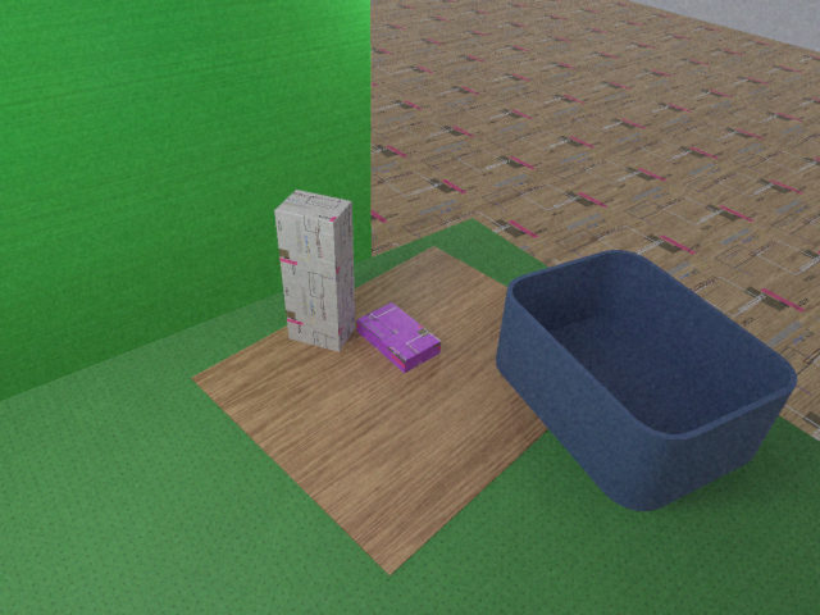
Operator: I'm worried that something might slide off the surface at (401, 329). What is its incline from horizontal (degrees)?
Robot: 0 deg
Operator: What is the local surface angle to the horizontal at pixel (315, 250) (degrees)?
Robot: 90 deg
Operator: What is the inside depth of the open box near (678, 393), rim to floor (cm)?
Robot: 11 centimeters
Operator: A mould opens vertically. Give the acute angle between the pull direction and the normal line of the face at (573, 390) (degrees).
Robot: 90 deg
